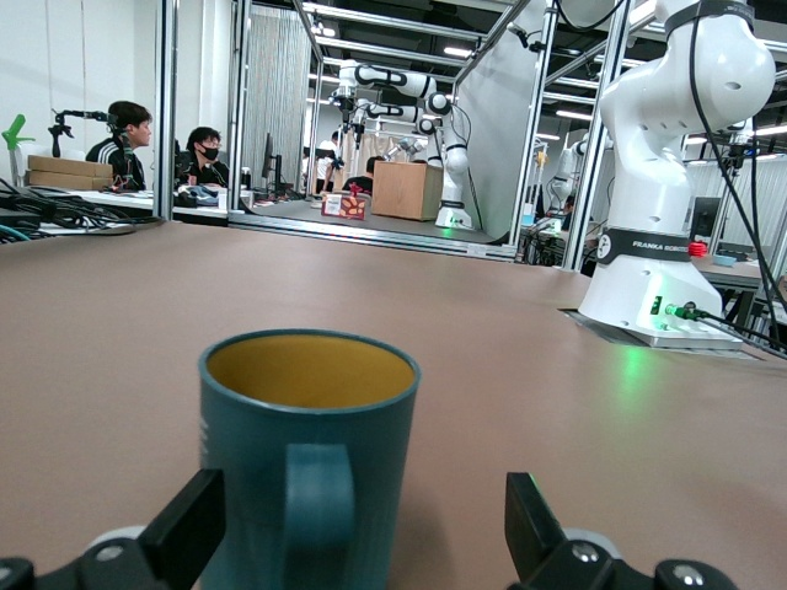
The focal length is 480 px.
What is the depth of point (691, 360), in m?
0.605
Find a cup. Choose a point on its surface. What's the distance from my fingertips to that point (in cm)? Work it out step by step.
Where the fingertips would meet: pixel (367, 480), depth ≈ 16.4 cm
Cup: pixel (293, 529), depth ≈ 12.4 cm
Forward = object depth − fingertip depth = 12.4 − 16.4 = -4.0 cm
Right of the fingertips ≈ -1.7 cm
Down from the fingertips ≈ -0.2 cm
Straight-line distance = √(forward² + right² + down²) = √((-4.0)² + (-1.7)² + (-0.2)²) = 4.4 cm
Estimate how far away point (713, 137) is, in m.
0.588
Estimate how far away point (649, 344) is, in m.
0.645
